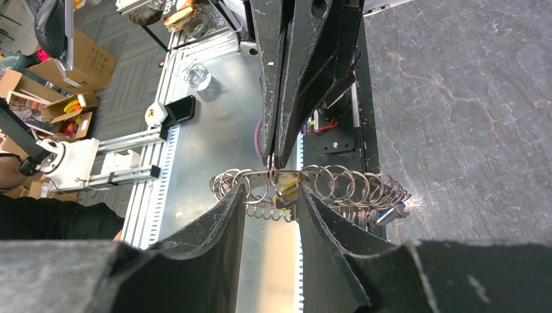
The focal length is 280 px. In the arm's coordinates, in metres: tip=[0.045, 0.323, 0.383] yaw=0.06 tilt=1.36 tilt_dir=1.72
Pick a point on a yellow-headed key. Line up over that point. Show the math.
Yellow-headed key: pixel (287, 192)
Where the gripper would land: (283, 199)
Error right in the image ≈ 0.002 m
Error up in the image ≈ 0.004 m
Image right, in the arm's axes = (cos(yaw), sin(yaw)) = (cos(0.06), sin(0.06)) = (0.998, 0.060)
Image up, in the arm's axes = (-sin(yaw), cos(yaw)) = (-0.060, 0.998)
Move = error right × image right + error up × image up = 0.002 × (0.998, 0.060) + 0.004 × (-0.060, 0.998) = (0.002, 0.004) m
Goal = tip + move = (0.045, 0.323) + (0.002, 0.004) = (0.047, 0.327) m
Distance to move = √(0.002² + 0.004²) = 0.004 m
Lined up before moving (within 0.02 m)? 0.004 < 0.02, so yes
